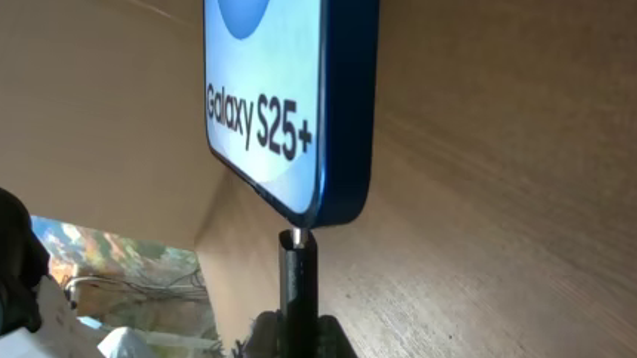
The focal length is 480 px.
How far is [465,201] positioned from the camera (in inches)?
15.20

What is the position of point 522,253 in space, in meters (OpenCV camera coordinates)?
(0.138, 0.051, 0.331)

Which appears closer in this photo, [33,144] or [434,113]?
[434,113]

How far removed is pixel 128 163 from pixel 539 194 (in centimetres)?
70.3

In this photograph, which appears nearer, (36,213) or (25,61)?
(25,61)

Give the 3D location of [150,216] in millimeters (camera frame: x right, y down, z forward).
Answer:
(-314, 70, 895)

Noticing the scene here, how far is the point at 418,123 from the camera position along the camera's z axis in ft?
1.521

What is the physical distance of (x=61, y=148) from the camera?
0.788 meters

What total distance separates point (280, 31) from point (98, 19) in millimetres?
772

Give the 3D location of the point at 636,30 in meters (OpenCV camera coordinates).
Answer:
(0.202, -0.095, 0.303)

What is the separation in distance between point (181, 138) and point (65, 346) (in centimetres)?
58.3

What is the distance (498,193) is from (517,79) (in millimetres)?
92

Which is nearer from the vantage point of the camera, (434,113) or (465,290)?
(465,290)

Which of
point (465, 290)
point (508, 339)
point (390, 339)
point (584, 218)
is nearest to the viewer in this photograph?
point (584, 218)

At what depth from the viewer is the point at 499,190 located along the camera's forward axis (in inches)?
14.21

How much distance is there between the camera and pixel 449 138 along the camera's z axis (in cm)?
42.1

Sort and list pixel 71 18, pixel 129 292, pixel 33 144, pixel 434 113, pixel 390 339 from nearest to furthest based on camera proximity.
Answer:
1. pixel 390 339
2. pixel 434 113
3. pixel 71 18
4. pixel 33 144
5. pixel 129 292

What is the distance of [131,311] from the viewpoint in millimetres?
2427

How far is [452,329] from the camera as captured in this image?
363 mm

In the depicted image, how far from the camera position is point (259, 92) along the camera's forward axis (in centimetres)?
8.2

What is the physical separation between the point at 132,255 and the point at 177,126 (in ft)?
6.630

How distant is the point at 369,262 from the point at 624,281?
0.762ft

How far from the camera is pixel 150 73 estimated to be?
0.787m
